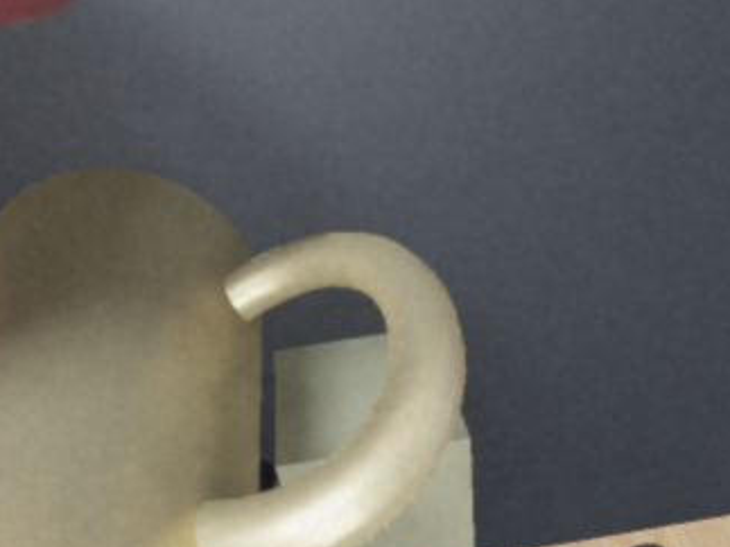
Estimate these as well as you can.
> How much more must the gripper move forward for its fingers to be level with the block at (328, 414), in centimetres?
Roughly 3.9 centimetres
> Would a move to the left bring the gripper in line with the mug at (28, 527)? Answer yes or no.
Yes
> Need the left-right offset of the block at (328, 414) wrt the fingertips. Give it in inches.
Right: 0.8 inches
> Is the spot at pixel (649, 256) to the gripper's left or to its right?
Right
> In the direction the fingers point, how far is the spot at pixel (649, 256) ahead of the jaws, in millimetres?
Roughly 68 millimetres
